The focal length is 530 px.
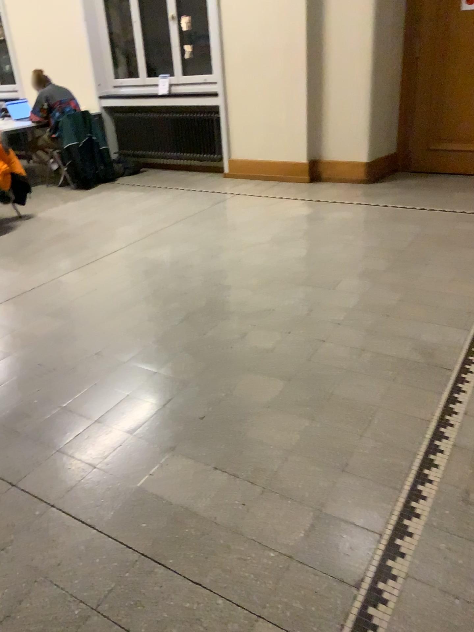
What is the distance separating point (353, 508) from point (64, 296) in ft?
7.78

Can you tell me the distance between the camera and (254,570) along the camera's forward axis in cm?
150

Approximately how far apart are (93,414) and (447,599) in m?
1.45

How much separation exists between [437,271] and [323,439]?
1.81m

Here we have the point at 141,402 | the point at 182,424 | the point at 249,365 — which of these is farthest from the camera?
the point at 249,365

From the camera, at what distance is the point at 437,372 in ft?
7.59

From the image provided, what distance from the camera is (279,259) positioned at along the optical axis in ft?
12.2

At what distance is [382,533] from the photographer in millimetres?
1580

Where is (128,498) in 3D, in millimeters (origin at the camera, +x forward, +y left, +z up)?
(1777, 364, -641)

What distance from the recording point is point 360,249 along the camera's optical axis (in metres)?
3.77

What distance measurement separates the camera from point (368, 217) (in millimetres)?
4438

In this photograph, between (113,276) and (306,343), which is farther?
(113,276)

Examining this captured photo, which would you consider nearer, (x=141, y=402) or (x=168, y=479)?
(x=168, y=479)

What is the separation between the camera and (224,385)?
92.3 inches

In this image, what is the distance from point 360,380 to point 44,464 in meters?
1.34

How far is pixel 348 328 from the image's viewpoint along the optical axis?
2.74m

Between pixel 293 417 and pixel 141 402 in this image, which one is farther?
pixel 141 402

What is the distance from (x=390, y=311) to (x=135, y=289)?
1590mm

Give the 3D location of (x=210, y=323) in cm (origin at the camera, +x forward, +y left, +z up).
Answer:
(289, 14, -8)

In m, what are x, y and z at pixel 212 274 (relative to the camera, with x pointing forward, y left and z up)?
(3.54, 0.16, 0.24)

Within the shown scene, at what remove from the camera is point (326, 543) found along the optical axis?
61.6 inches

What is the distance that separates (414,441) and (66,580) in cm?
125

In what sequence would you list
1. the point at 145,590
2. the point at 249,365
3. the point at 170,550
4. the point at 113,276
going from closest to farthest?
the point at 145,590 < the point at 170,550 < the point at 249,365 < the point at 113,276
